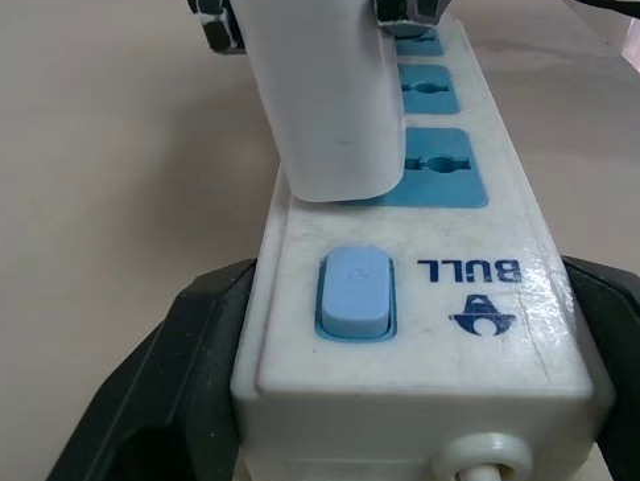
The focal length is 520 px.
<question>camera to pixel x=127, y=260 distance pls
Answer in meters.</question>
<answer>Approx. 0.143 meters.</answer>
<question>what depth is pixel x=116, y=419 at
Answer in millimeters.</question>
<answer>Approx. 63 millimeters.</answer>
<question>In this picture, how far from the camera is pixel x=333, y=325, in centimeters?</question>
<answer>Approx. 8.1 centimeters.</answer>
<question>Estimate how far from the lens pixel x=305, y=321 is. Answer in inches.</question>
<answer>Approx. 3.3 inches.</answer>
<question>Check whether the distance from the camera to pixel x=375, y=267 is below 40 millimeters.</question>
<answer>No.</answer>
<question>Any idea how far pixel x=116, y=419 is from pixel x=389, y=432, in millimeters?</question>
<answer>Approx. 40 millimeters.</answer>
